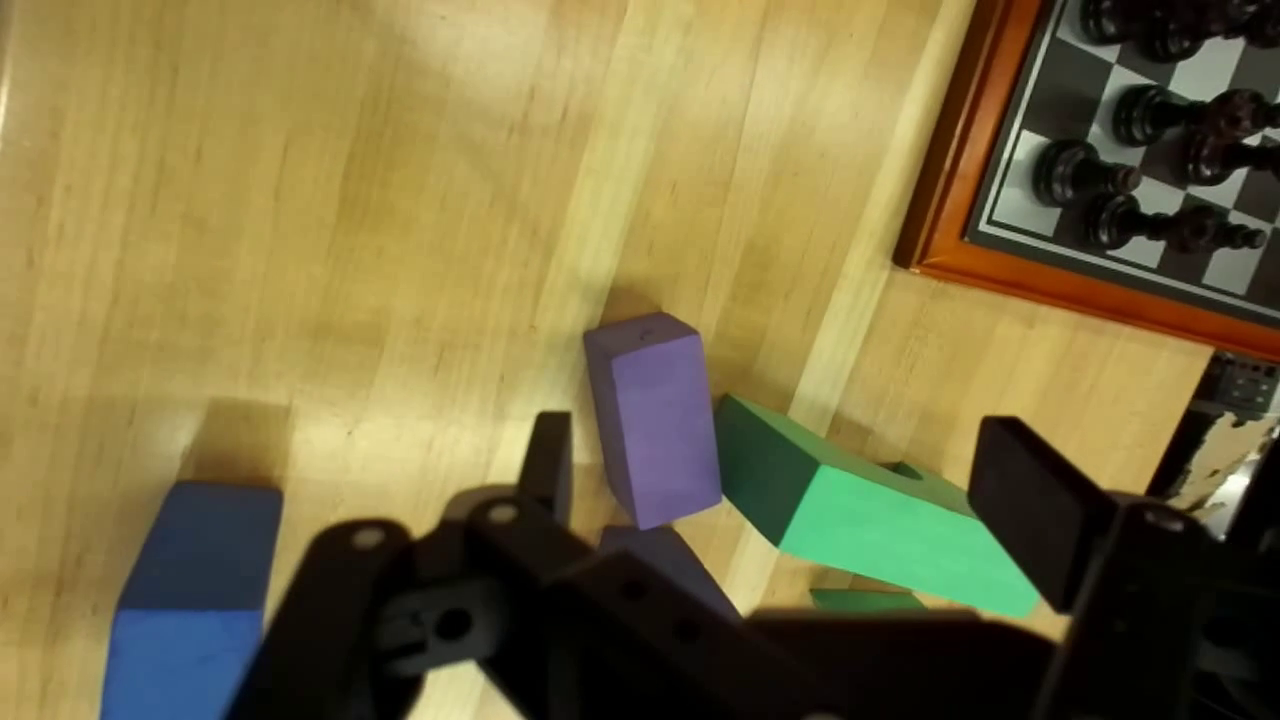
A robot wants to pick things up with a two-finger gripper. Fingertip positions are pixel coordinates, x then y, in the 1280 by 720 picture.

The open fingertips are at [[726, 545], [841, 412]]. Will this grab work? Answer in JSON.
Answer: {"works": true}

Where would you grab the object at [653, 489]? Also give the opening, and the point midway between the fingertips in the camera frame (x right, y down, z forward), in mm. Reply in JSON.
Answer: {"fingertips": [[775, 555], [863, 432]], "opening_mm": 64, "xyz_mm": [76, 57, 310]}

